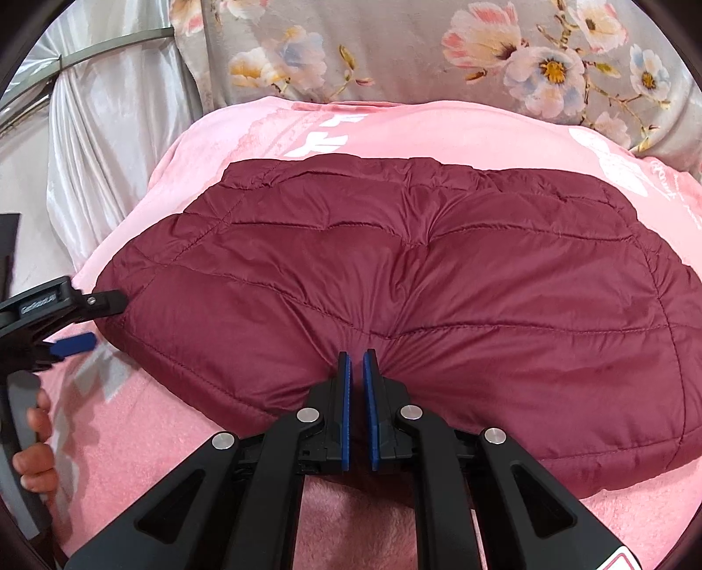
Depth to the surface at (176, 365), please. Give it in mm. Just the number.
130

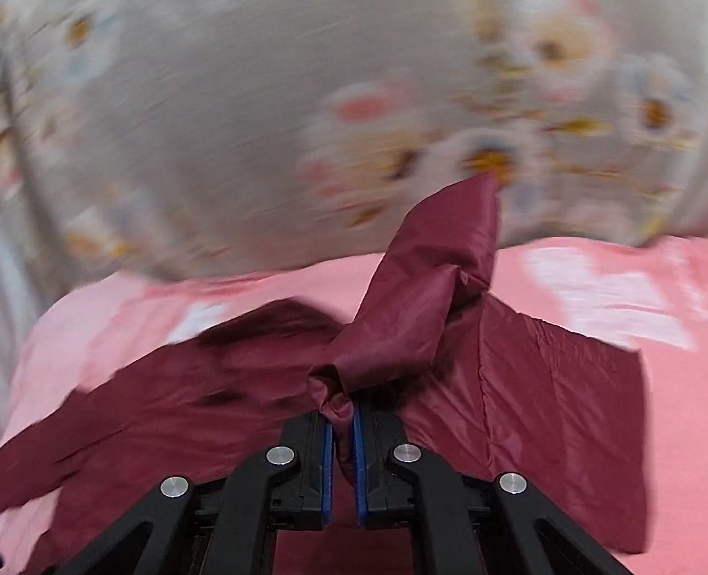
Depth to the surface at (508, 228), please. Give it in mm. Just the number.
477

